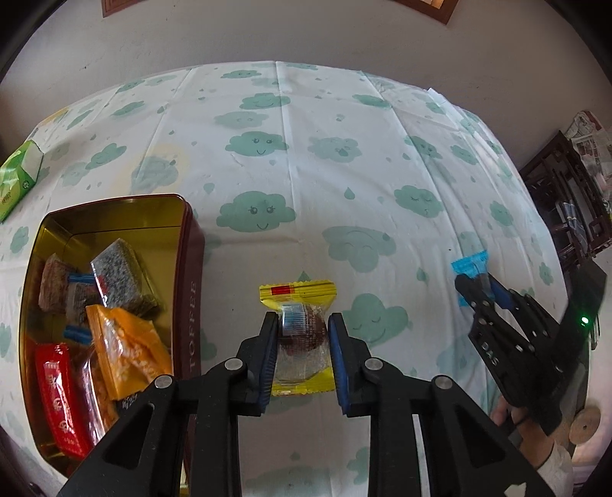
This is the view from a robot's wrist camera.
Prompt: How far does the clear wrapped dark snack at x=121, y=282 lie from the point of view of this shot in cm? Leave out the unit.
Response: 13.2

